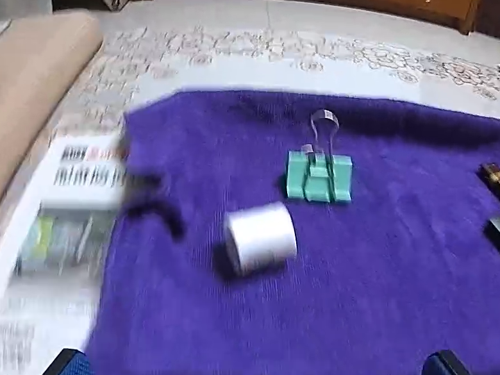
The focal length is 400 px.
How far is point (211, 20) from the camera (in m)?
1.500
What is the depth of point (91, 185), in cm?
25.5
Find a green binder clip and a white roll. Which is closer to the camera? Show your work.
Green binder clip: pixel (315, 175), depth ≈ 24.6 cm
White roll: pixel (258, 236), depth ≈ 19.7 cm
Compare the depths: 19.7 < 24.6
Closer: white roll
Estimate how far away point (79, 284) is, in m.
0.205
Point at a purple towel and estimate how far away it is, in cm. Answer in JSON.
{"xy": [397, 274], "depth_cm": 21.8}
